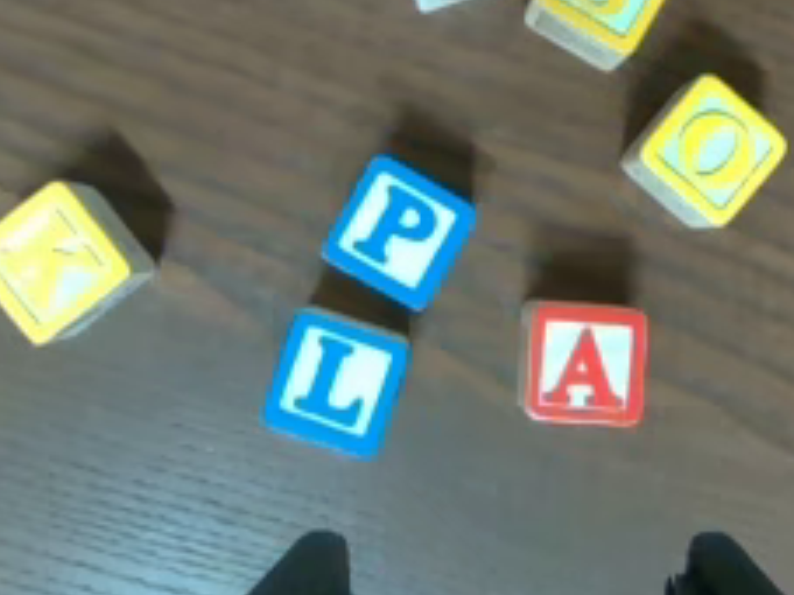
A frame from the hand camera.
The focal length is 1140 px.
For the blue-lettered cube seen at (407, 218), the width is 3.1 centimeters.
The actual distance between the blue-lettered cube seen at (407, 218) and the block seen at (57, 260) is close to 8.7 centimeters.
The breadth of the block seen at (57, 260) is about 3.4 centimeters.
